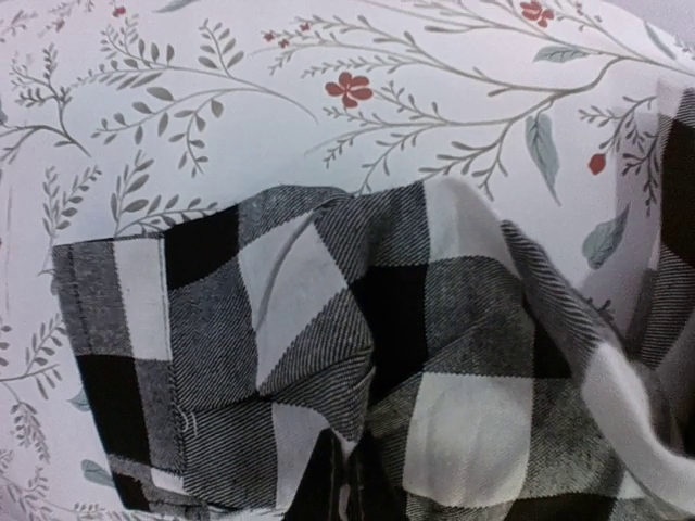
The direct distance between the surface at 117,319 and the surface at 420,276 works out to 10.0 centimetres.
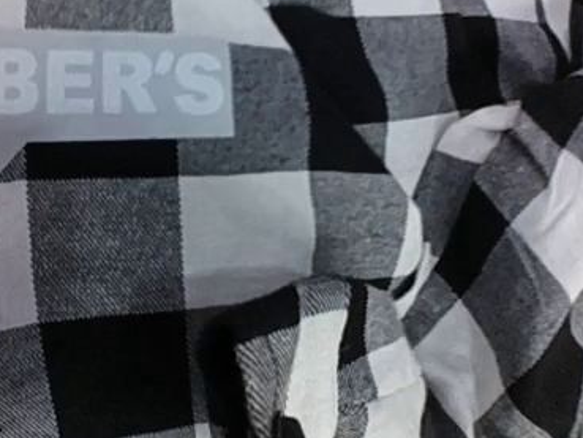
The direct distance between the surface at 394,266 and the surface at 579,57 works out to 15.6 centimetres.
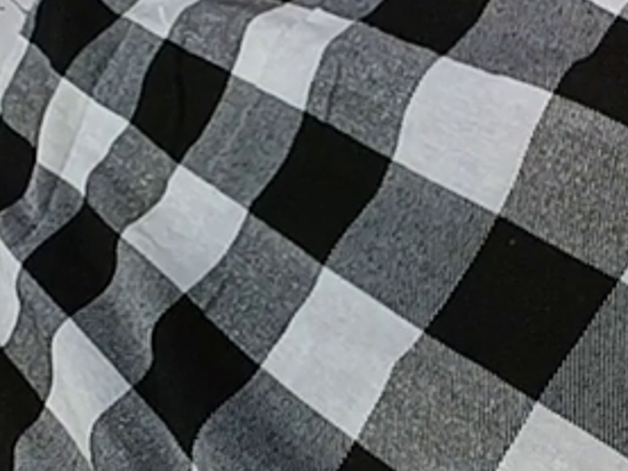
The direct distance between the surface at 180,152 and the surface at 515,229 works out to 13.3 centimetres.
